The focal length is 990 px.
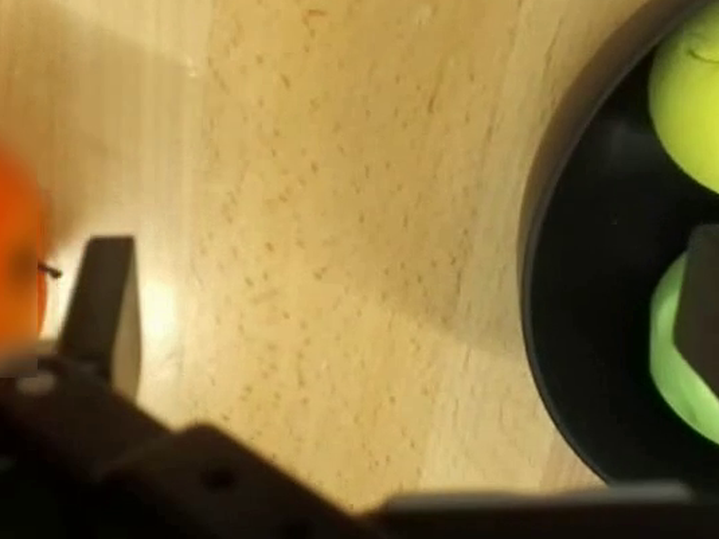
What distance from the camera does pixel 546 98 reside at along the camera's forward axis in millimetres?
289

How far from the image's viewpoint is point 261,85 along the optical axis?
0.920 ft

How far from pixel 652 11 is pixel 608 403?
114mm

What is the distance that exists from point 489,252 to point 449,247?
0.013 m

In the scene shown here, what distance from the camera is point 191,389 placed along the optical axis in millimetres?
325

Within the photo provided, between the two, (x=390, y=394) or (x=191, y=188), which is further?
(x=390, y=394)

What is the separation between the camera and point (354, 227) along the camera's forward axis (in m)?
0.303

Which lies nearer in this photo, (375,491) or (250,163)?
(250,163)

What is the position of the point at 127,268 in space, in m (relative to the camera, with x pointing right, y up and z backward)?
(-0.034, 0.000, -0.143)

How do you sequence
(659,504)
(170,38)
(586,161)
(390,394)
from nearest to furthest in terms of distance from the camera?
(659,504) → (170,38) → (586,161) → (390,394)

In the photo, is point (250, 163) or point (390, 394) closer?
point (250, 163)

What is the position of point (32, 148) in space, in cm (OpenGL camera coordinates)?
(-9.6, 3.6, -28.3)

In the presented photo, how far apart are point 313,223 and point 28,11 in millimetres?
103

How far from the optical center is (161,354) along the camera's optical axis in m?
0.318

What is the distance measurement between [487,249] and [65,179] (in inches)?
5.14

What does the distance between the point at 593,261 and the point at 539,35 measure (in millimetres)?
72

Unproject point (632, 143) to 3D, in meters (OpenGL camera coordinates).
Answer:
(0.080, 0.037, -0.297)

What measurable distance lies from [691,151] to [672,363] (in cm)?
6.2

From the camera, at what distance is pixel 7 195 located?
0.252 meters

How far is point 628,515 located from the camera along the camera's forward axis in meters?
0.097

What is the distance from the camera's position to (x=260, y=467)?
0.296 feet

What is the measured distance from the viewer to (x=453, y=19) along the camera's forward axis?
27.7 centimetres

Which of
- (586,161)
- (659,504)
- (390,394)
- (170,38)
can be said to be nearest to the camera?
(659,504)
